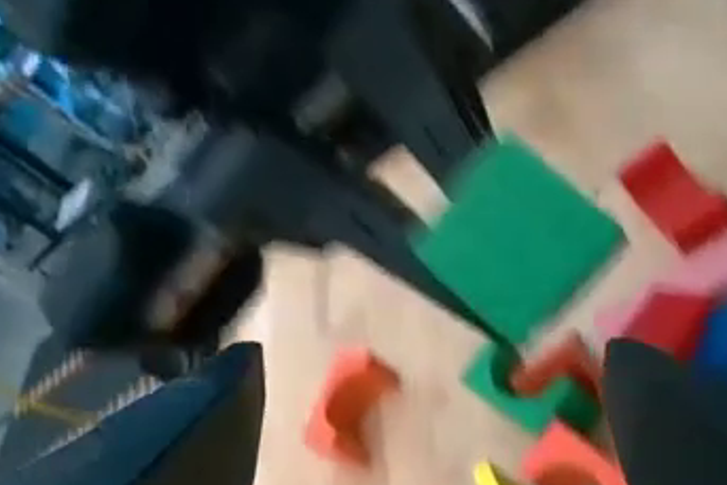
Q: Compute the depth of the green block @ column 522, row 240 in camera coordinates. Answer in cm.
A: 12.8 cm
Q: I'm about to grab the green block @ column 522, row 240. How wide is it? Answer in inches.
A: 1.2 in
